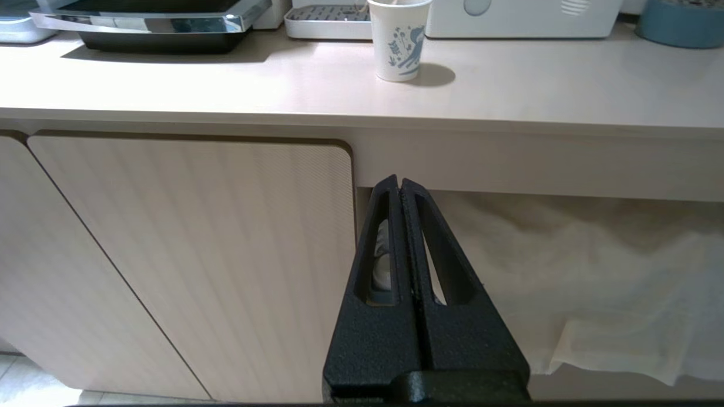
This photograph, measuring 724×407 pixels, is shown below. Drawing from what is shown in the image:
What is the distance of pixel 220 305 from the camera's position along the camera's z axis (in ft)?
2.259

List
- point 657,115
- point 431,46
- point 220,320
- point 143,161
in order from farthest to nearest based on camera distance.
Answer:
1. point 220,320
2. point 431,46
3. point 143,161
4. point 657,115

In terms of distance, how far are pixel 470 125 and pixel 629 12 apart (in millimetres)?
447

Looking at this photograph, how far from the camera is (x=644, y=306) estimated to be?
69.0 cm

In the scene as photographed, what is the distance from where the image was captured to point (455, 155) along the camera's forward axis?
1.445ft

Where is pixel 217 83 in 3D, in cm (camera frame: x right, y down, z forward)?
(-18.2, -15.1, 48.3)

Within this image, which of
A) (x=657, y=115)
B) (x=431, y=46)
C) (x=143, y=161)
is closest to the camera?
(x=657, y=115)

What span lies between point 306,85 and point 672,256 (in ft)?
2.230

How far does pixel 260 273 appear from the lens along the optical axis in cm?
61.2

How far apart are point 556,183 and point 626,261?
1.119 feet

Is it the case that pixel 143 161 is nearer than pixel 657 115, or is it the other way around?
pixel 657 115

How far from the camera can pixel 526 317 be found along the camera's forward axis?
0.748 meters

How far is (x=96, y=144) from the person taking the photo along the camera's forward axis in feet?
1.532

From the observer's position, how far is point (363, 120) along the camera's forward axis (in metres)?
0.418

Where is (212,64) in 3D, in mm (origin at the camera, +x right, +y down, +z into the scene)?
(-206, -192, 530)

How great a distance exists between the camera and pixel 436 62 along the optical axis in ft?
1.700

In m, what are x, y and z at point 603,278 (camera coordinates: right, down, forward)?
(0.442, 0.138, 0.689)

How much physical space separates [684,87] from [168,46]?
680mm

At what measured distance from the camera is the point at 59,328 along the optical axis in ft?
2.698

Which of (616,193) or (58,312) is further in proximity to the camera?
(58,312)

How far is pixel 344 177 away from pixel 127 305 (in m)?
0.547

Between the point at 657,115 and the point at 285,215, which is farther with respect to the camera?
the point at 285,215

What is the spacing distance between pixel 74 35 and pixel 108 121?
31.7 cm
